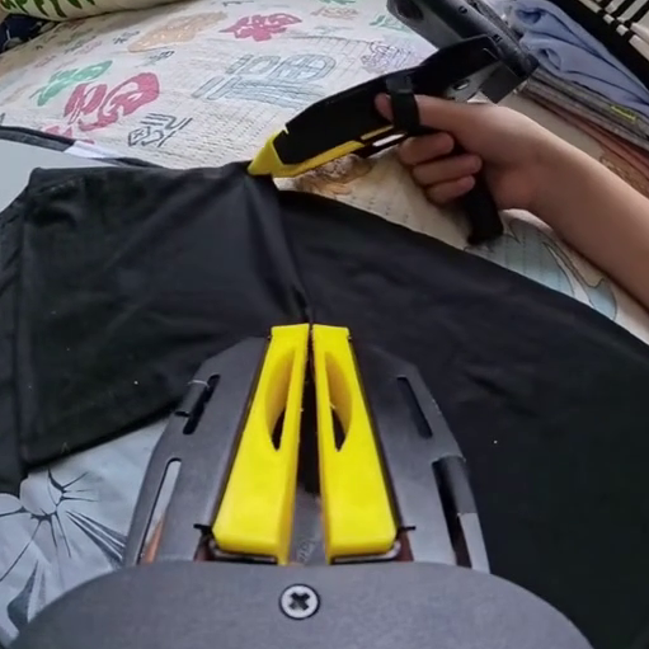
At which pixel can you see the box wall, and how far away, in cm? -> Not found
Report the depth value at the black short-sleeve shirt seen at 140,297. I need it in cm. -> 21.7
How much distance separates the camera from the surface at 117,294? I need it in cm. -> 22.0
